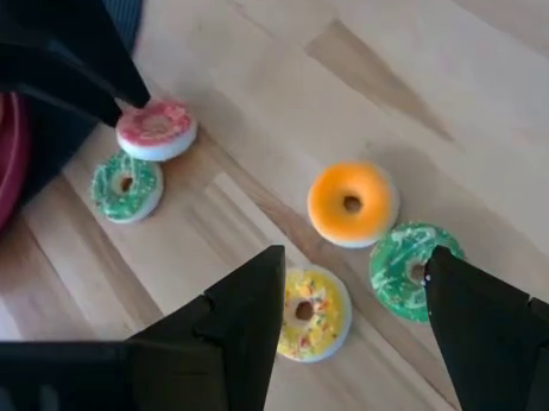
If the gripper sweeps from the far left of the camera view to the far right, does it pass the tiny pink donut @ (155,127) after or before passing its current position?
before
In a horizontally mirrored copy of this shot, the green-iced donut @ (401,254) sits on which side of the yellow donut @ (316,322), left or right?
left
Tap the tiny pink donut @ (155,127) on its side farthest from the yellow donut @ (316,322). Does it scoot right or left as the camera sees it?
right
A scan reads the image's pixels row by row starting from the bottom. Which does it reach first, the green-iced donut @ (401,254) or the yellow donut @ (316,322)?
the yellow donut
